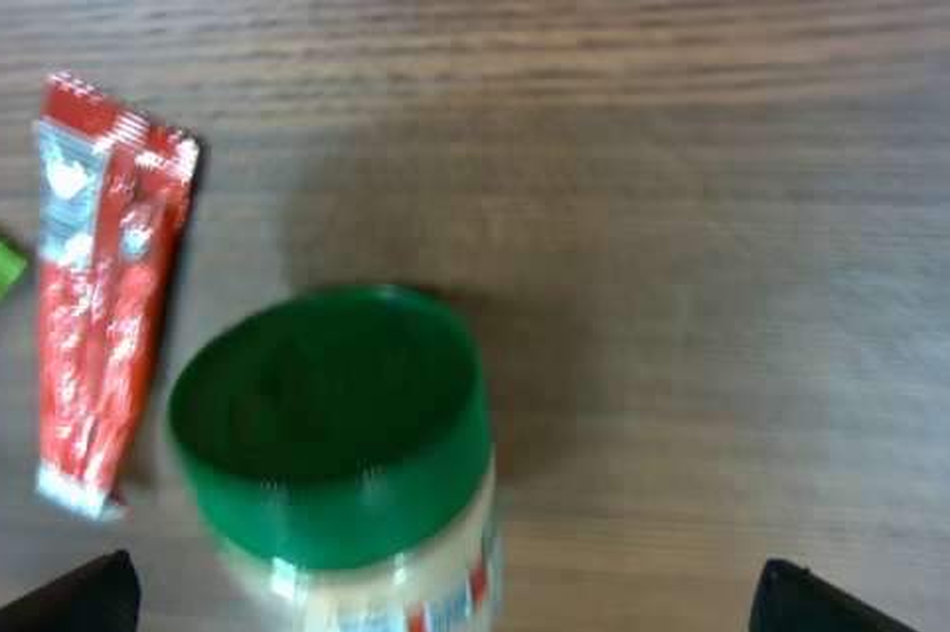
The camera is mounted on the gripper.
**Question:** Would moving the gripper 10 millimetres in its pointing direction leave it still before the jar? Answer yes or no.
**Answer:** Yes.

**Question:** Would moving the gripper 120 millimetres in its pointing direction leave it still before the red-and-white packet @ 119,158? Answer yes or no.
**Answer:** No.

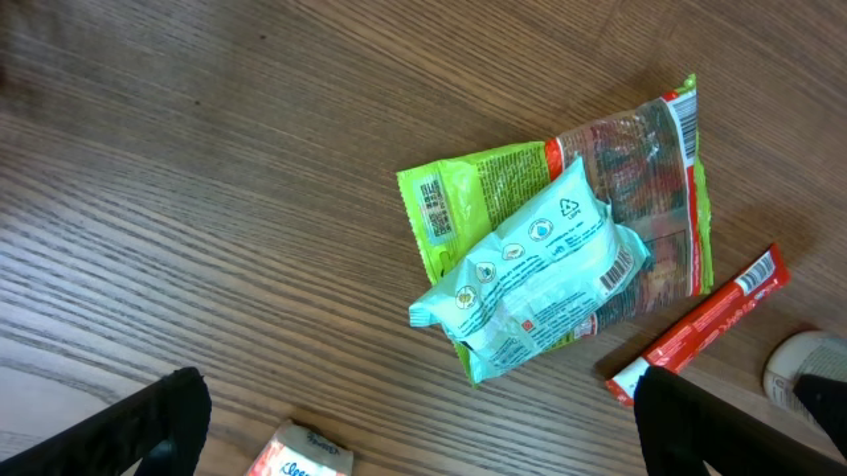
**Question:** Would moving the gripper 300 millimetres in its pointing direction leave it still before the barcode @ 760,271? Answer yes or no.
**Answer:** No.

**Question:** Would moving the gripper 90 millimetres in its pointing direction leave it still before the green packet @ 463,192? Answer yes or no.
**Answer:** Yes.

